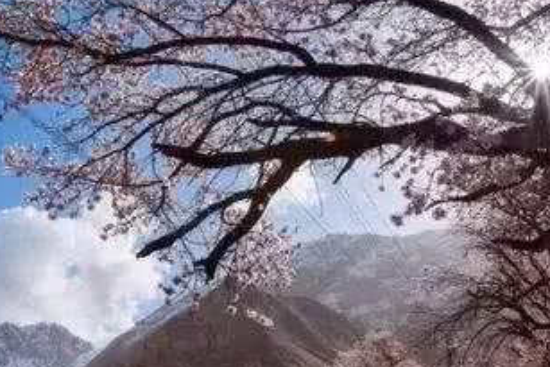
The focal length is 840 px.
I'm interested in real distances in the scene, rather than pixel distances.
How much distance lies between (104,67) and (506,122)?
4.31 metres

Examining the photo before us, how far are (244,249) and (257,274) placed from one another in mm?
403

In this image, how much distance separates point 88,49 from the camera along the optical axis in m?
8.95

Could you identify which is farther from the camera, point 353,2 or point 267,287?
point 267,287

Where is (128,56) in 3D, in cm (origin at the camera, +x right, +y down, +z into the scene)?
(-154, -134, 875)

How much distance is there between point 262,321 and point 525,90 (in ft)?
20.5

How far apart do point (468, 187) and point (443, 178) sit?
13.2 inches

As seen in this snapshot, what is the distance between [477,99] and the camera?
783cm

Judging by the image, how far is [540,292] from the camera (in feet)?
72.0

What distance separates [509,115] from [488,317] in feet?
46.7

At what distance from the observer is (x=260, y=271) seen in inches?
467

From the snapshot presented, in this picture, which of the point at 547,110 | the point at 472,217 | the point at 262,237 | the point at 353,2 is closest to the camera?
the point at 547,110

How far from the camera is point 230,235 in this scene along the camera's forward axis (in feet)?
23.5

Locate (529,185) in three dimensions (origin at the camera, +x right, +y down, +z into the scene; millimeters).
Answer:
(2311, 12, 8106)

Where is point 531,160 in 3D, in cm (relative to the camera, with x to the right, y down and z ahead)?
(216, -20, 753)

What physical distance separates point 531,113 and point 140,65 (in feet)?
13.5

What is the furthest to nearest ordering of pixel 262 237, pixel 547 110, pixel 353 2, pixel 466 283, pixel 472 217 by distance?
pixel 466 283, pixel 472 217, pixel 262 237, pixel 353 2, pixel 547 110

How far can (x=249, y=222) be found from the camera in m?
7.56

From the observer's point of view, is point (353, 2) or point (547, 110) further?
point (353, 2)

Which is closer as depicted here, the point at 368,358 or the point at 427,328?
the point at 427,328

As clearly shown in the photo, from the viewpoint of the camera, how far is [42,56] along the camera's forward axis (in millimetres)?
9512

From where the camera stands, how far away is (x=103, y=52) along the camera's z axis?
351 inches

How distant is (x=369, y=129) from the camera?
7.44 meters
